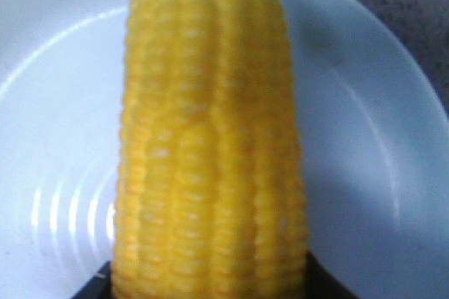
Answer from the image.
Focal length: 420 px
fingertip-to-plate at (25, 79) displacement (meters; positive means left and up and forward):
(0.06, 0.05, 0.05)
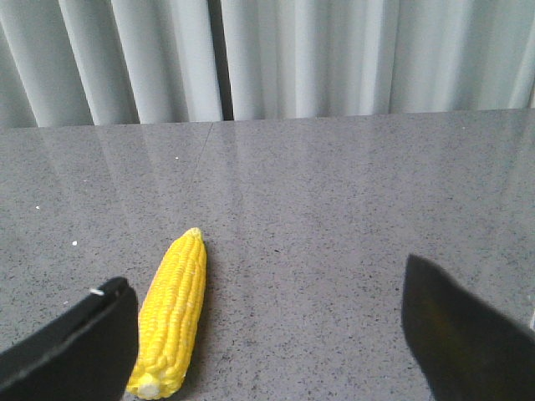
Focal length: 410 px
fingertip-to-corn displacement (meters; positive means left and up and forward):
(0.08, -0.13, 0.16)
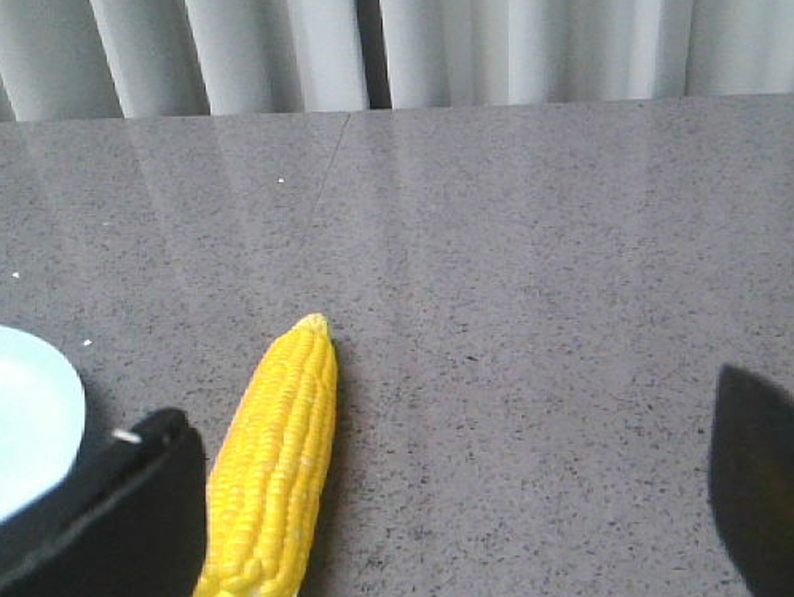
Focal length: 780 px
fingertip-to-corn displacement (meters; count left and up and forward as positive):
(0.08, -0.13, 0.16)
